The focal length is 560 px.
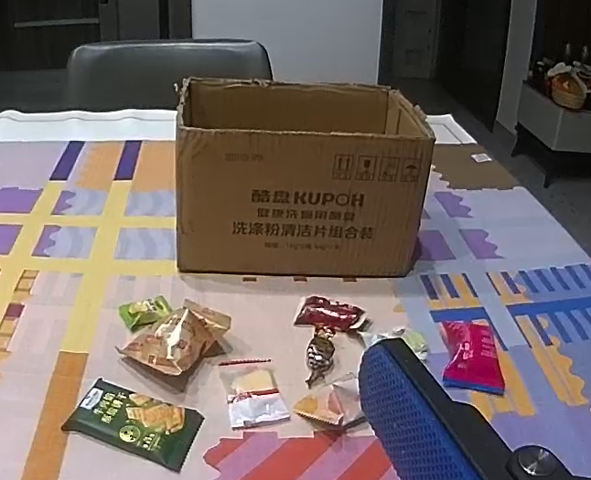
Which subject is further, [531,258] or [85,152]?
[85,152]

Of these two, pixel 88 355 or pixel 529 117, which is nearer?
pixel 88 355

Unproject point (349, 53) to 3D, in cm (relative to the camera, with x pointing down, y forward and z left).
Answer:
(-57.2, 170.4, -18.8)

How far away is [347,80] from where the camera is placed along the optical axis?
1.752 metres

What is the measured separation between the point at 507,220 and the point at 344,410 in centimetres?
40.5

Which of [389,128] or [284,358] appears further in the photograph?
[389,128]

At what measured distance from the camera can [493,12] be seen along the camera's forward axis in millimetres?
2974

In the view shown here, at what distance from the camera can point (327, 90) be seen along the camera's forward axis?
0.604 metres

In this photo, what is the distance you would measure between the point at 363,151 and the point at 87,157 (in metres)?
0.447

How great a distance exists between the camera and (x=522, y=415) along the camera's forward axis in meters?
0.425

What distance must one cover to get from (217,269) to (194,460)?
0.219m

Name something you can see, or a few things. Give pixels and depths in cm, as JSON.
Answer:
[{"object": "green packet", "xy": [134, 423], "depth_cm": 37.0}, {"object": "cardboard box", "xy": [304, 191], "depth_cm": 50.3}]

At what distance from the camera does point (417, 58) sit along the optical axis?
380.4cm

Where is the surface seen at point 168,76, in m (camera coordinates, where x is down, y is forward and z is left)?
(-0.290, 0.947, 0.218)

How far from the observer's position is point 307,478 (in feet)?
1.192

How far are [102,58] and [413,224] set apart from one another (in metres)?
0.663

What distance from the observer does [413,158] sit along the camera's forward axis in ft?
1.630

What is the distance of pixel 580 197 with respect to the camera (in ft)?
8.115
